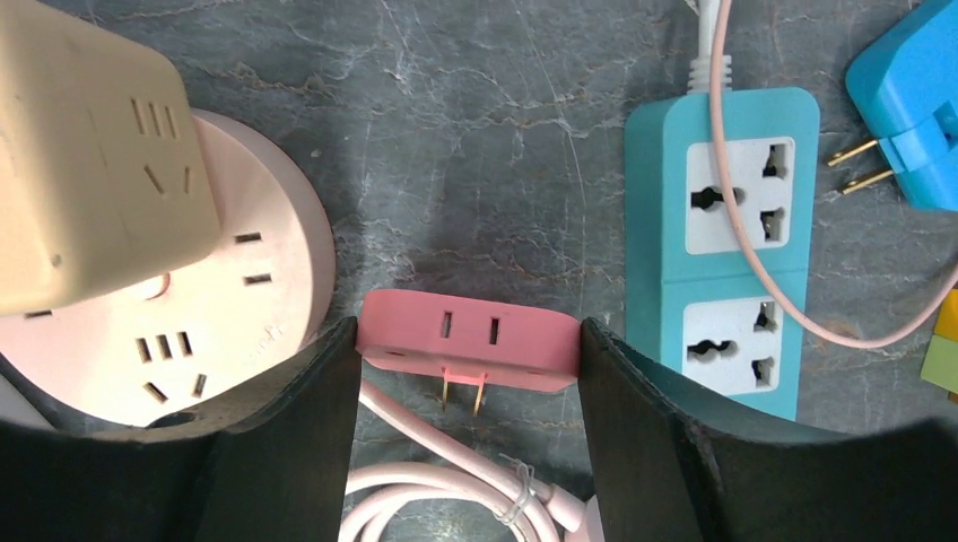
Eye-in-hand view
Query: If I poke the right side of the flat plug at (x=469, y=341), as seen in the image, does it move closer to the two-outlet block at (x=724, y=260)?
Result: no
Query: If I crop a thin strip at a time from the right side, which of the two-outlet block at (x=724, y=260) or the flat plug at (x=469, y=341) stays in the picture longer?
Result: the flat plug
